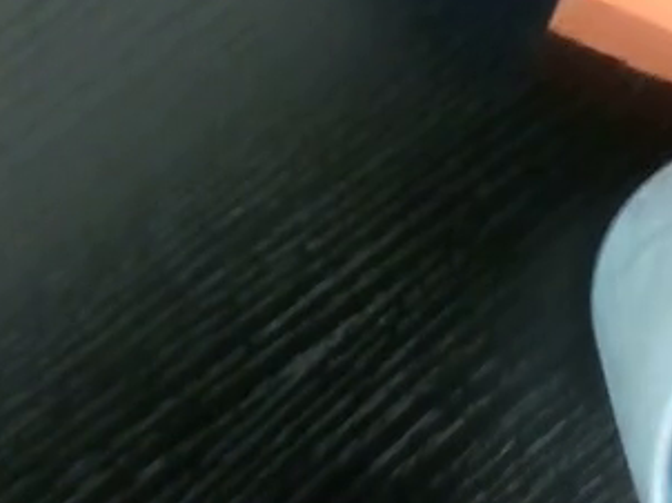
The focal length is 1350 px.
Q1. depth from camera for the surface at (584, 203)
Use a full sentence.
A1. Looking through the camera, the surface at (584, 203) is about 10.7 in away.

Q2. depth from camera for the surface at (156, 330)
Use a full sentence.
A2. Looking through the camera, the surface at (156, 330) is about 10.6 in away.

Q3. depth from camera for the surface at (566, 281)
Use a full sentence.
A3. Looking through the camera, the surface at (566, 281) is about 10.6 in away.

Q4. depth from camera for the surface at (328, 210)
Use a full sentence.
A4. Looking through the camera, the surface at (328, 210) is about 10.7 in away.

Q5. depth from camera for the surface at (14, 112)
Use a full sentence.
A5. Looking through the camera, the surface at (14, 112) is about 10.8 in away.

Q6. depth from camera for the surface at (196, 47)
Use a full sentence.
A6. Looking through the camera, the surface at (196, 47) is about 10.9 in away.

